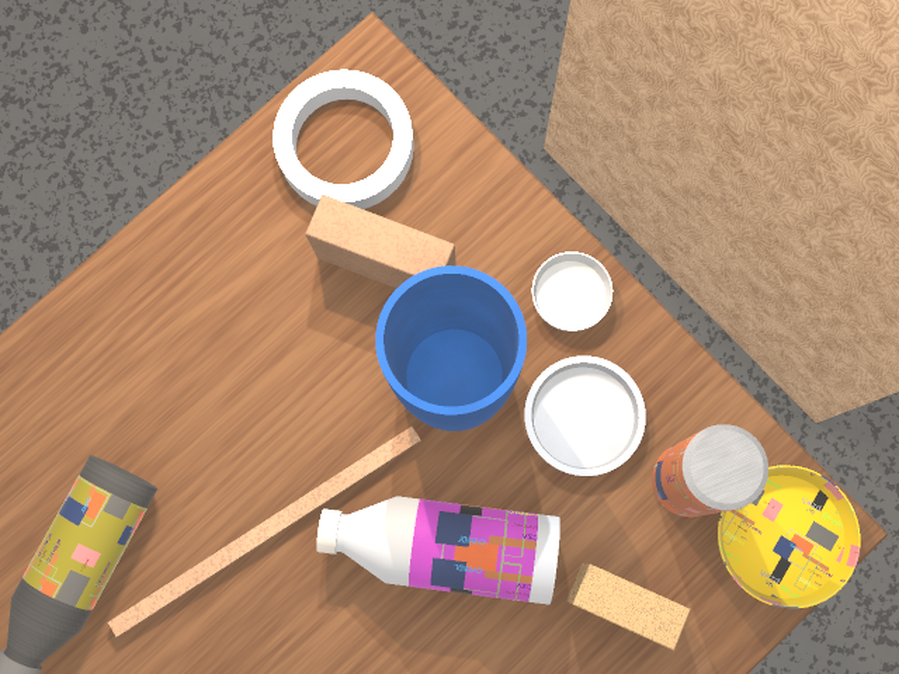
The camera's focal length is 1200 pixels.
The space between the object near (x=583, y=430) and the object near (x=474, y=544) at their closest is 3.4 centimeters.
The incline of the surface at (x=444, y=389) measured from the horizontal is 0 degrees.
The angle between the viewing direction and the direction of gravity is 10 degrees.
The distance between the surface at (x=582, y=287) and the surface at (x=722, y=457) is 20.1 centimeters.
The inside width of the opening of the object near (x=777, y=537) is 9.7 centimeters.
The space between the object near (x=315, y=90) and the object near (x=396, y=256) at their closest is 0.8 centimeters.
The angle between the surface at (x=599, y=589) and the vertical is 90 degrees.
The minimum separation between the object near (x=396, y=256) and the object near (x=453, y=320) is 1.0 centimeters.
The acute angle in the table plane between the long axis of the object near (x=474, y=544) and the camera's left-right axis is 7 degrees.
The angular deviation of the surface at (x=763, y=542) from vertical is 90 degrees.
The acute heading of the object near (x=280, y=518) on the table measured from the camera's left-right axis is 33 degrees.
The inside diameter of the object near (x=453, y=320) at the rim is 8.3 centimeters.
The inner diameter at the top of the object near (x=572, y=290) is 5.7 centimeters.
